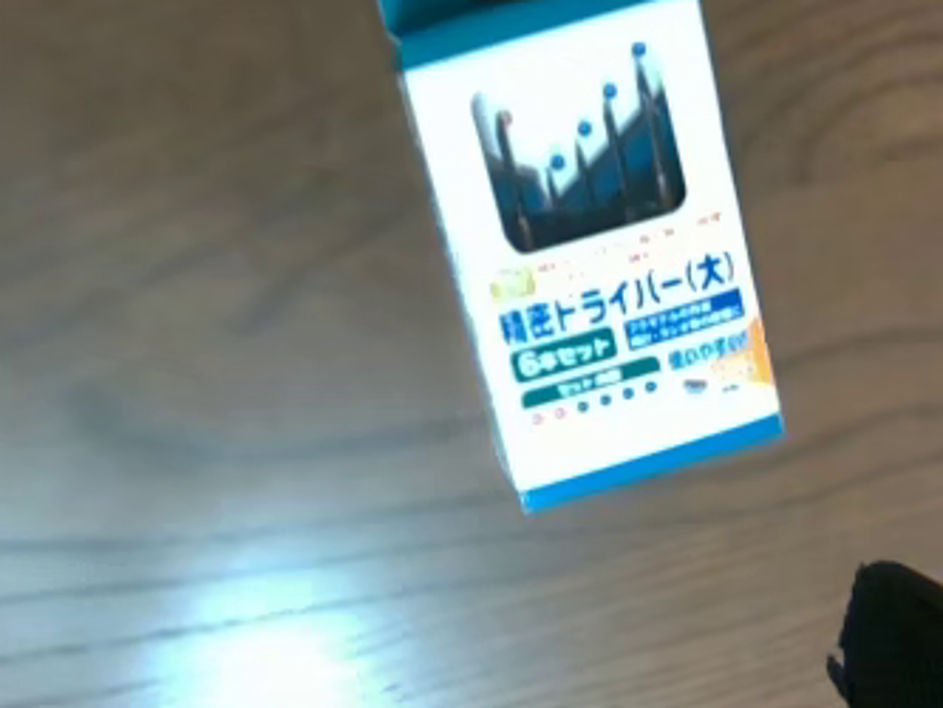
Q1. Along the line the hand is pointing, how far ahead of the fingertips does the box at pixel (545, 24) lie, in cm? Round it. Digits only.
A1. 16

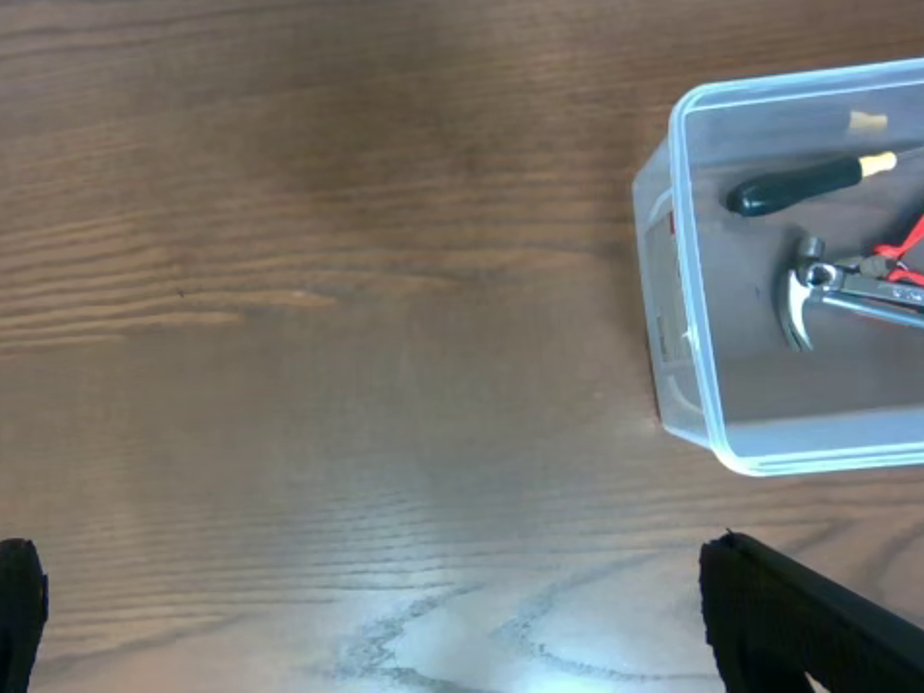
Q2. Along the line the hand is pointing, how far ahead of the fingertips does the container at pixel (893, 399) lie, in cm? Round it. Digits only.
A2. 26

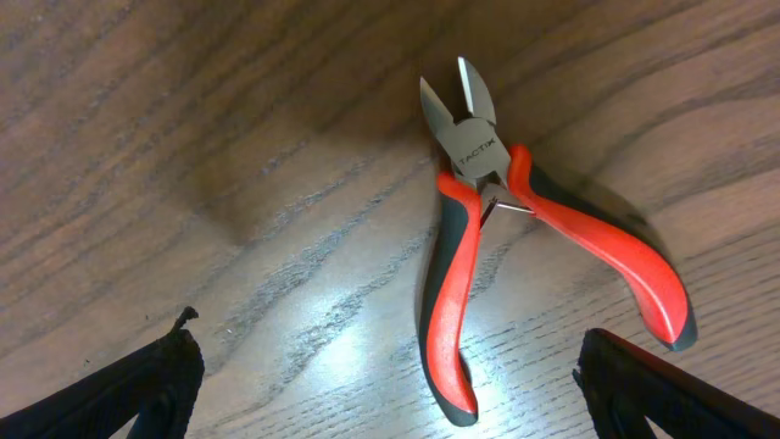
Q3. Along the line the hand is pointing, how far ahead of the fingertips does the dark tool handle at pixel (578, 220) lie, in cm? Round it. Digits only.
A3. 2

